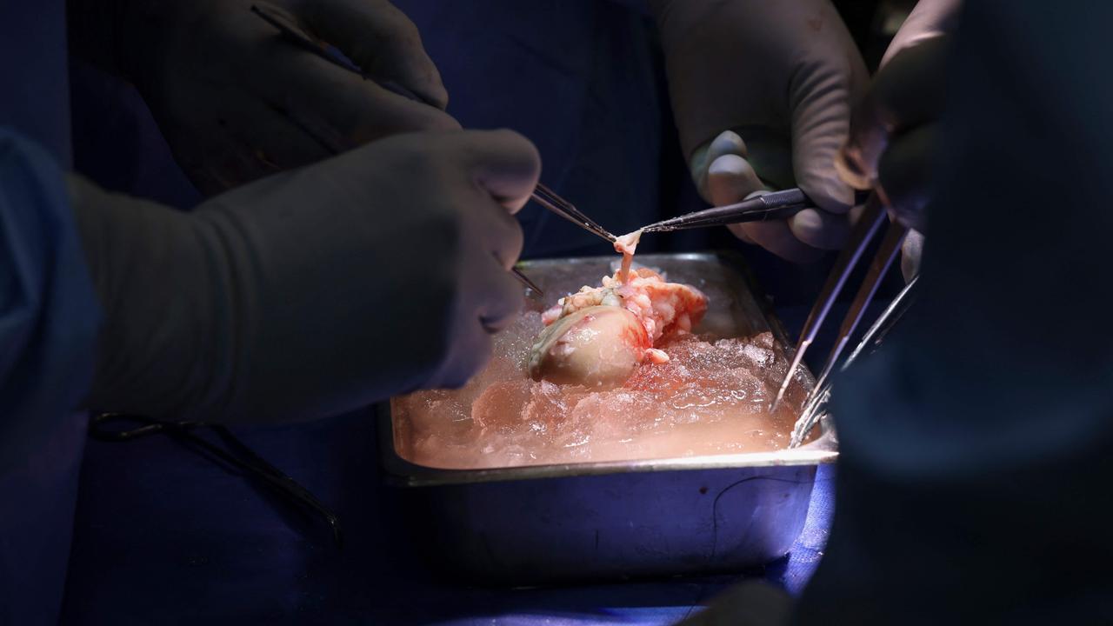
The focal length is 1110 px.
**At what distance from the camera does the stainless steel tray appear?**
53 cm.

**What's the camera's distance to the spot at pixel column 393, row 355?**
44 cm.

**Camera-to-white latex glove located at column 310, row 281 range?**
43 cm.

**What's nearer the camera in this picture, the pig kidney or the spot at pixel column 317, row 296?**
The spot at pixel column 317, row 296.

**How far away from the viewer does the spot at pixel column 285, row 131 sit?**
58 cm.

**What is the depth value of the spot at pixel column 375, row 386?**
45 cm.

